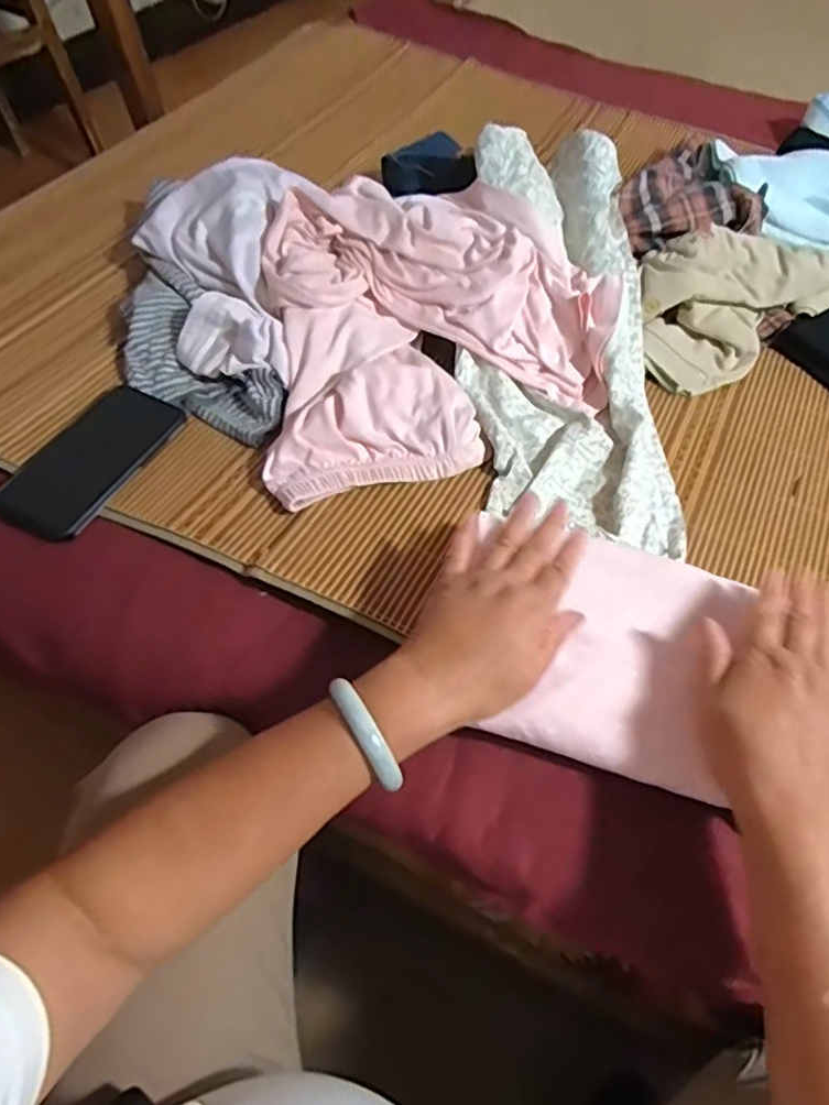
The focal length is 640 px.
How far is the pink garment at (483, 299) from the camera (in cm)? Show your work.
Edges: (265, 295), (619, 295)
Physical size ≈ 35.7 cm
Size in pixels = 619 − 265 = 354 px
Depth = focal length × physical size ÷ size in pixels = 640 × 35.7 ÷ 354 = 64.5 cm
